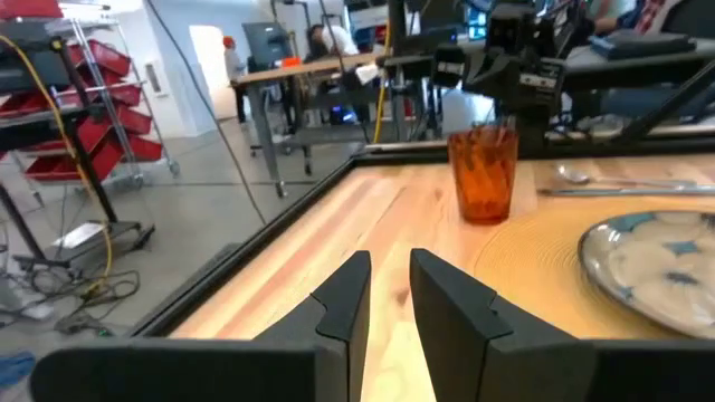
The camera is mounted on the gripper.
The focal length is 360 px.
* **real distance point column 25, row 333 to point column 573, row 147:** 2.52m
* **farther of point column 289, row 165 and point column 209, row 34:** point column 209, row 34
* **farther of point column 340, row 94 and point column 25, row 333:** point column 340, row 94
